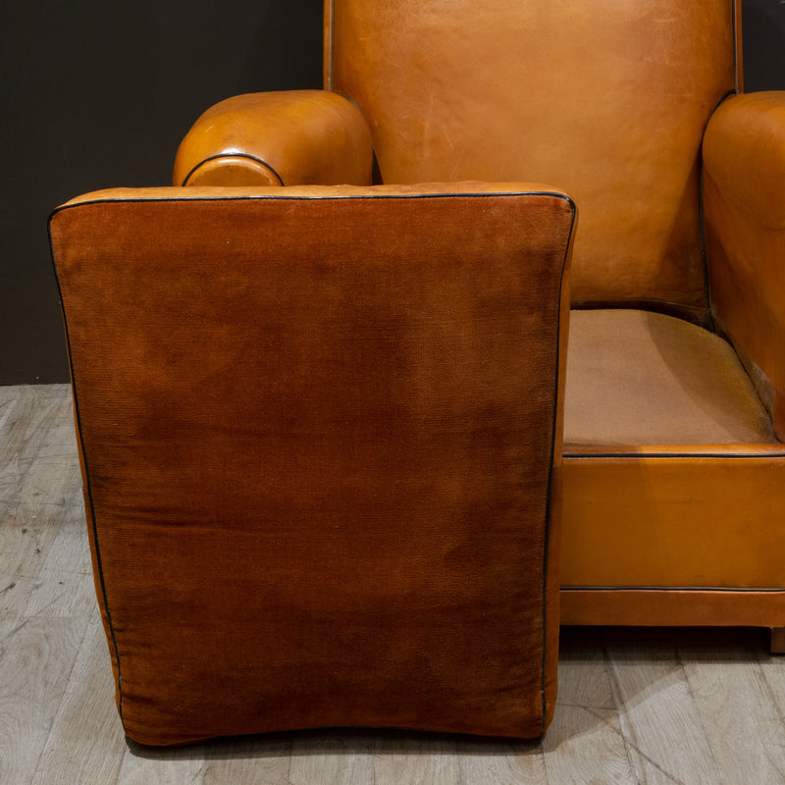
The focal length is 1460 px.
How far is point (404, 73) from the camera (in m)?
2.220
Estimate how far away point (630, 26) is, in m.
2.170
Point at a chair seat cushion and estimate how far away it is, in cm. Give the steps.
Position in the image: (322, 454)
Edges: (271, 191), (369, 725)
Size in the image = sqrt((369 - 271)**2 + (725 - 191)**2) = 543 px
Real size ~ 59.9 cm
Depth = focal length * real size / size in the image = 1460 * 59.9 / 543 = 161.1 cm
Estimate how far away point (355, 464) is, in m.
1.618
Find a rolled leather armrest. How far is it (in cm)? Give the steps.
Position in the image: (277, 141)
Edges: (179, 149), (369, 135)
Size in the image = sqrt((369 - 179)**2 + (149 - 135)**2) = 191 px
Real size ~ 24.0 cm
Depth = focal length * real size / size in the image = 1460 * 24.0 / 191 = 183.5 cm
